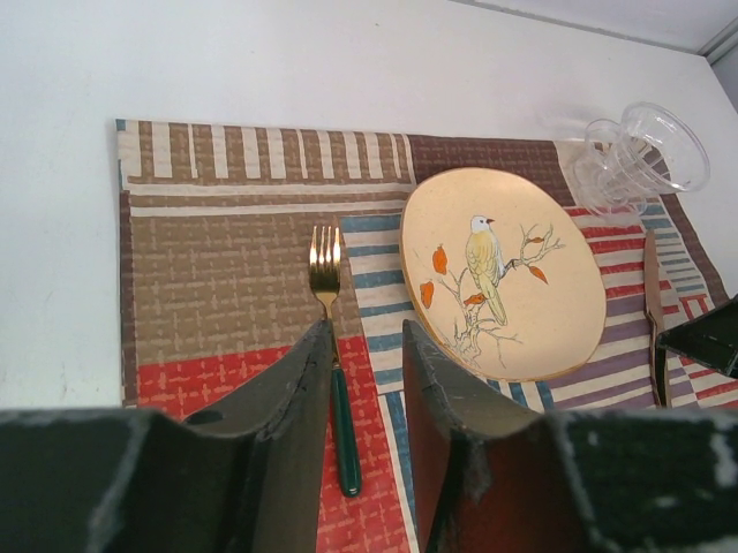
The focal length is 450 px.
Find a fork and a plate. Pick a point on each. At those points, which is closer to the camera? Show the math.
Fork: at (324, 271), depth ≈ 34.7 cm
Plate: at (503, 279), depth ≈ 39.6 cm
Compare the depths: 34.7 < 39.6
Closer: fork
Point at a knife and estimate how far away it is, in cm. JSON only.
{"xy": [654, 311], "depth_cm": 44.7}
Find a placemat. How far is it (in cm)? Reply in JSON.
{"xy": [224, 202], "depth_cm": 34.8}
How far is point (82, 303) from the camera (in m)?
0.288
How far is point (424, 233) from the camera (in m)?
0.382
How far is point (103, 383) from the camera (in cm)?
27.4
